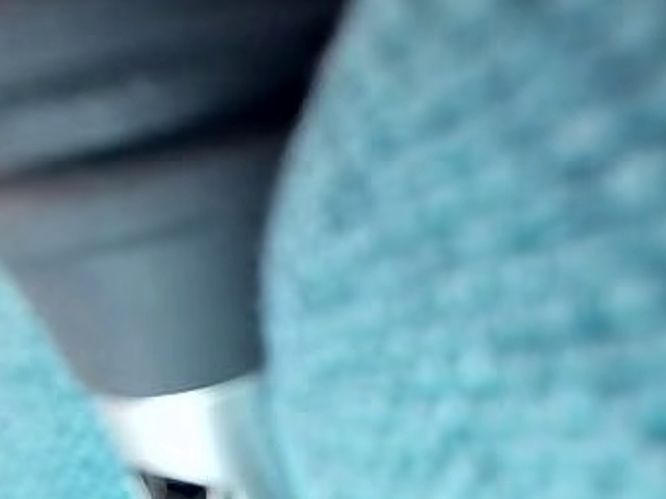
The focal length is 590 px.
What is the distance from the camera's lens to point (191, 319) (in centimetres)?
9.1

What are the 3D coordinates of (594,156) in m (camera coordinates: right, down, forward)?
(0.023, -0.008, 0.052)

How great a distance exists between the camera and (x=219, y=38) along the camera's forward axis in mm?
72

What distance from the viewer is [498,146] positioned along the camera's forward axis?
0.194 ft

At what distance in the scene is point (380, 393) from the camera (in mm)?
69

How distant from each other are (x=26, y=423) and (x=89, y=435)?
0.044 ft

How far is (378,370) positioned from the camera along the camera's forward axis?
0.07m

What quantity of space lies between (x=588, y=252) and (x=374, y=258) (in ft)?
0.13

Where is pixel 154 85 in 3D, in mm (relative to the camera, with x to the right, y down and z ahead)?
(-21, -20, 73)

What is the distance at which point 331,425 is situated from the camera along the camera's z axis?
76mm

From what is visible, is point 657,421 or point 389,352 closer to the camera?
point 657,421

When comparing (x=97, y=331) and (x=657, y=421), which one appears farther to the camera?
(x=97, y=331)

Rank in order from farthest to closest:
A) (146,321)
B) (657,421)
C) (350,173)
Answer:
(146,321) → (350,173) → (657,421)

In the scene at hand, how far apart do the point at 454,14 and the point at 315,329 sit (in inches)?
1.59

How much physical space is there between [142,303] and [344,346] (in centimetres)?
3.5

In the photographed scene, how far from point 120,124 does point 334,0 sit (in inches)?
1.21

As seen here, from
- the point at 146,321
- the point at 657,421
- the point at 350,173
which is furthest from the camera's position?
the point at 146,321

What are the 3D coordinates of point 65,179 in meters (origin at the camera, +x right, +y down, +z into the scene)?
(-0.034, -0.009, 0.078)

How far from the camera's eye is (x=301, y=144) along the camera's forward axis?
0.07 metres

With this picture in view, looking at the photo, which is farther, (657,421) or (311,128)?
(311,128)

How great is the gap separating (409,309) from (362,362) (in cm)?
1.6

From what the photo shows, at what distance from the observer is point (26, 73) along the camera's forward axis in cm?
7.2

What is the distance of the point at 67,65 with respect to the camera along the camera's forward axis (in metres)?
0.07
